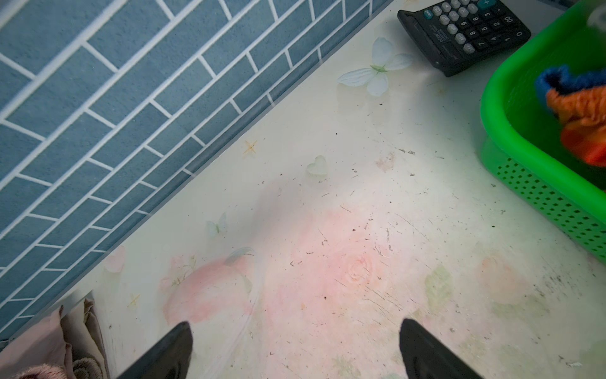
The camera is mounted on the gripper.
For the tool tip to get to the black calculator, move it 23.5cm right, 15.7cm up and 30.6cm forward.
